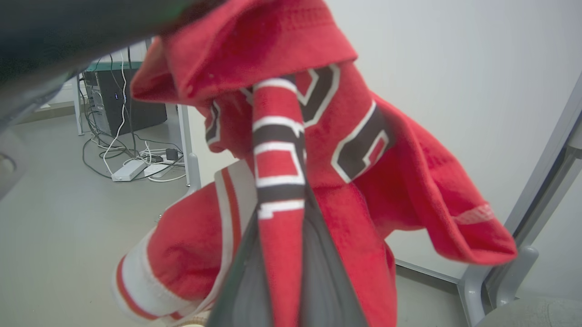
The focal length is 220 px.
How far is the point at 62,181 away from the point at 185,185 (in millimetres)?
605

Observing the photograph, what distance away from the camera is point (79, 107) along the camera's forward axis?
1.521 metres

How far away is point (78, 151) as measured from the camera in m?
1.361

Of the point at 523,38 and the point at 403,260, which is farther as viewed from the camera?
the point at 403,260

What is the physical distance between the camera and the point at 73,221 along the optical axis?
810 mm

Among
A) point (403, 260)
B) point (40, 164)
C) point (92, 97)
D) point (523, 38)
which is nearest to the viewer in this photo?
point (523, 38)

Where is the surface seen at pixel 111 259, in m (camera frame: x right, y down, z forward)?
(-0.556, 0.310, 0.672)

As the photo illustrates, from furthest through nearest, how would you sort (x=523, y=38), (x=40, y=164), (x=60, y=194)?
(x=40, y=164)
(x=60, y=194)
(x=523, y=38)

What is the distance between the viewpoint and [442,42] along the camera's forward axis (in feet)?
1.434

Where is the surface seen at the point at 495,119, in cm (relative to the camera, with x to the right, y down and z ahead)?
(42.7, -8.5, 44.3)

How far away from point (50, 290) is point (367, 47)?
1037 mm

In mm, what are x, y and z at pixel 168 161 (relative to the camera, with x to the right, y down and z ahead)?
(-685, 6, 1259)

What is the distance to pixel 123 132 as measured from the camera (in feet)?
5.214

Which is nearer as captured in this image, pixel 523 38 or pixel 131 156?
pixel 523 38

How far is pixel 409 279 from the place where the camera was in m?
0.681

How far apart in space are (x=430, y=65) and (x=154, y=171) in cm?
126.2

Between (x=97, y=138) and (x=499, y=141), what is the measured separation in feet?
6.897

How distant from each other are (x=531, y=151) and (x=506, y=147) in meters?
0.045

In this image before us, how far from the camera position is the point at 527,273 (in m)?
0.517

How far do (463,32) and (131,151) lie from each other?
1.629 meters

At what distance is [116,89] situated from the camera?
1472 millimetres

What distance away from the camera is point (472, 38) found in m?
0.414

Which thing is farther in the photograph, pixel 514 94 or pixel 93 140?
pixel 93 140
